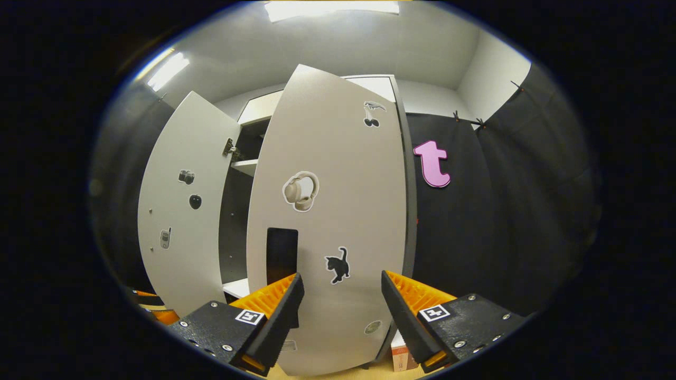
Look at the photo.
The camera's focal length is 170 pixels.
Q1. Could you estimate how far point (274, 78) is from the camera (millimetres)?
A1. Roughly 1671 millimetres.

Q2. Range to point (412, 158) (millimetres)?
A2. Roughly 303 millimetres from the viewpoint.

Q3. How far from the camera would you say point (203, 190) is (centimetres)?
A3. About 34.5 centimetres.

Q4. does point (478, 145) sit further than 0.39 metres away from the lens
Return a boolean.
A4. True

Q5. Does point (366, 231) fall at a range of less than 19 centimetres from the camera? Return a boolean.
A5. False

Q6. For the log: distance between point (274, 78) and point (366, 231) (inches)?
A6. Just about 99.5 inches.

